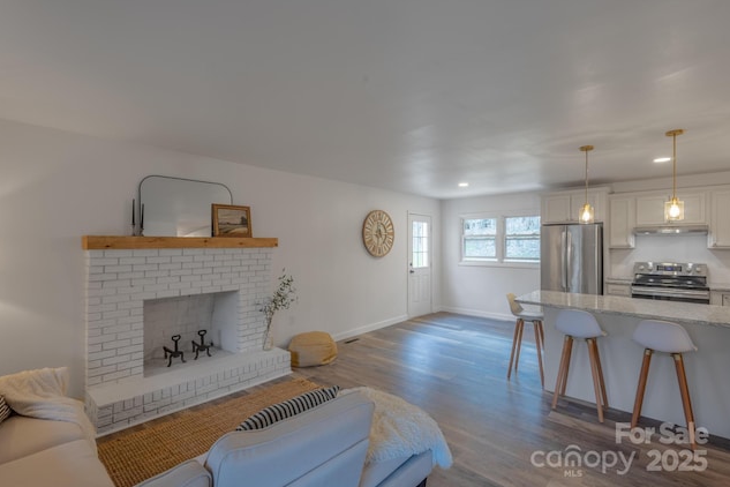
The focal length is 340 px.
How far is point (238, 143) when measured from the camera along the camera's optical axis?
333cm

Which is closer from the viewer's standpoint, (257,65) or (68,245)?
(257,65)

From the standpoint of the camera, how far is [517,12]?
1439 mm

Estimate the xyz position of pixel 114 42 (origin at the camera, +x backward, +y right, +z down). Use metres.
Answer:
(-1.65, -1.20, -0.97)

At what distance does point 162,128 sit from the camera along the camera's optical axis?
291 centimetres

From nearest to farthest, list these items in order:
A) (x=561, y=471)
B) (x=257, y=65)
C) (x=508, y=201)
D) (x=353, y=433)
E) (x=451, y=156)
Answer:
1. (x=353, y=433)
2. (x=257, y=65)
3. (x=561, y=471)
4. (x=451, y=156)
5. (x=508, y=201)

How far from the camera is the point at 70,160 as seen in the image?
2.99 meters

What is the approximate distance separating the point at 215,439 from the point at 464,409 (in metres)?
2.12

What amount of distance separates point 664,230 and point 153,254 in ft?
20.5

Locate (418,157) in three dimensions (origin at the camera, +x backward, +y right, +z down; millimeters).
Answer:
(-3819, 594, -958)

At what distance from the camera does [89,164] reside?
3087 millimetres

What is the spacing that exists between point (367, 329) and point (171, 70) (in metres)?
4.67

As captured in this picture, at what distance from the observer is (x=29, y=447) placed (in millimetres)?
1737

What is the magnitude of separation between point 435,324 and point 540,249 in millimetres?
2190

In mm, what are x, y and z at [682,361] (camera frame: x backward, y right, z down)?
(-2612, 2427, 904)

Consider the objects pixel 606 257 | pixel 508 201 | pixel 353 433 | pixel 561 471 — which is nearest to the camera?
pixel 353 433

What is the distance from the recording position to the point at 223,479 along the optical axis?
1081mm

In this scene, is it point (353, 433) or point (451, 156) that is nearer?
point (353, 433)

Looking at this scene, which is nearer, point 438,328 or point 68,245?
point 68,245

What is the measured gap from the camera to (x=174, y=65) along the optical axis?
188 centimetres

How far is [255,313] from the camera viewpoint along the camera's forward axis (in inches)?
160

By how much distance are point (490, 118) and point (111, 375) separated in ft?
12.8

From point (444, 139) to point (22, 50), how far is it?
9.23 feet
